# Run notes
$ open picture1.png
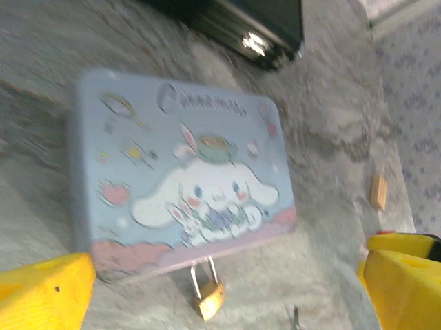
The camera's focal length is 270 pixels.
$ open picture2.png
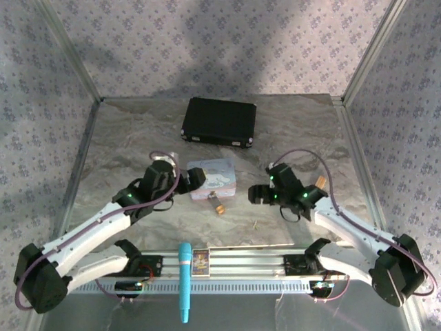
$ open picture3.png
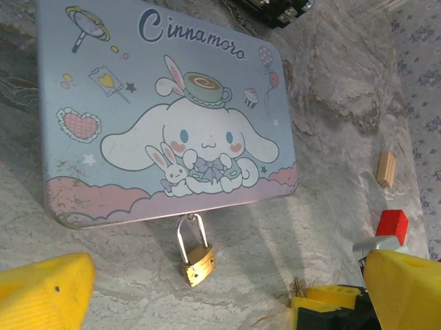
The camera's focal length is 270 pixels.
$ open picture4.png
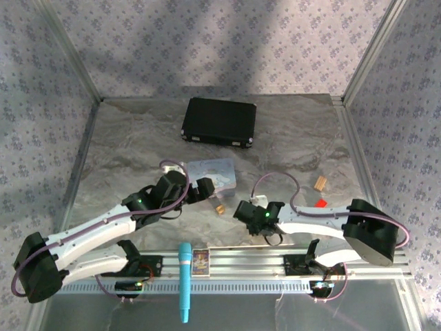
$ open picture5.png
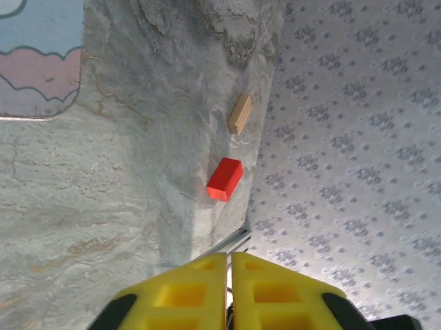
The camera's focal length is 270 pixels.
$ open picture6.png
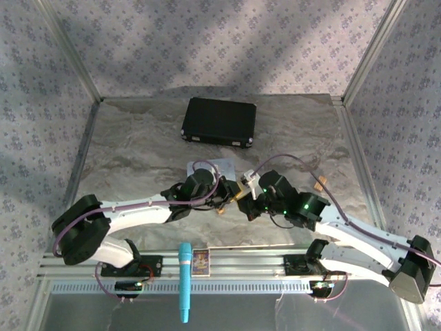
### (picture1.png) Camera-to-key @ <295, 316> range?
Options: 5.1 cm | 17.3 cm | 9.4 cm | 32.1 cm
32.1 cm

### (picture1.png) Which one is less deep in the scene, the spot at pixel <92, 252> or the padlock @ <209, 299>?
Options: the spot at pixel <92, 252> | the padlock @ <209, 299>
the spot at pixel <92, 252>

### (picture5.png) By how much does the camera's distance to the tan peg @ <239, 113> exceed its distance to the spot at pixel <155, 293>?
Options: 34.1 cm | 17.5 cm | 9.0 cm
34.1 cm

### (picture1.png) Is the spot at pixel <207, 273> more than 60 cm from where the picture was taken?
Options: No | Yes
No

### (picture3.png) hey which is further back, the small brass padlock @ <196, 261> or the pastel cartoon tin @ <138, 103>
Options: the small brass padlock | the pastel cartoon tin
the small brass padlock

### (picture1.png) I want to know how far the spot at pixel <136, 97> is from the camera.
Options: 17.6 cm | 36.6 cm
17.6 cm

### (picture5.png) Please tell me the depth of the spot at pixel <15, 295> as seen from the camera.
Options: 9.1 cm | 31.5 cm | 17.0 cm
17.0 cm

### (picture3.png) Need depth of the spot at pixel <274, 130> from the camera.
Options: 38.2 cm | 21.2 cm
21.2 cm

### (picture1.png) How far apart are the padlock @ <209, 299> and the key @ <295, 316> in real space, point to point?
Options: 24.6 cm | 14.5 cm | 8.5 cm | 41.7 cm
14.5 cm

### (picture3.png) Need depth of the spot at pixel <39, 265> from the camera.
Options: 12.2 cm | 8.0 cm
8.0 cm

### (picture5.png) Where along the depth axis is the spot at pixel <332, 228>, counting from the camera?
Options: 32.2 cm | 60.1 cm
60.1 cm

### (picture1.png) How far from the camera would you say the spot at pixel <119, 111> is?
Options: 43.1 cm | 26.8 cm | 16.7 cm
16.7 cm

